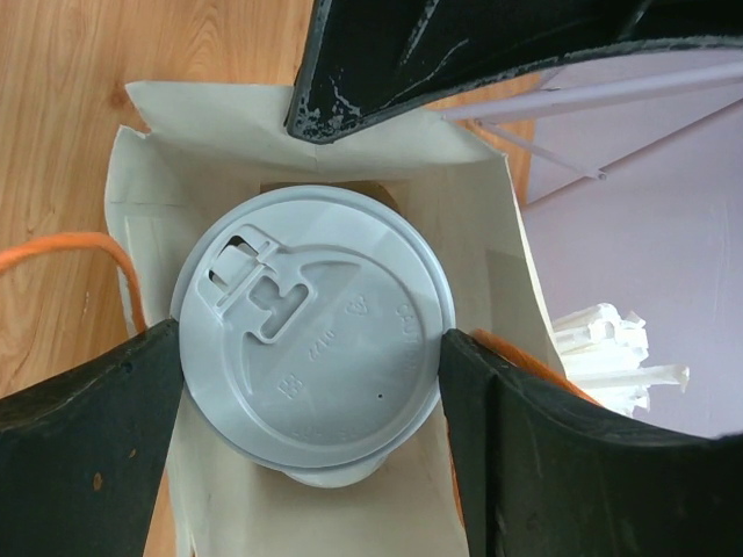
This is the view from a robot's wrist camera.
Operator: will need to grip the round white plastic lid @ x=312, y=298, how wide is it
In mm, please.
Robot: 78
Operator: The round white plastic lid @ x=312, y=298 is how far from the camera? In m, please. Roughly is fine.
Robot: 0.14
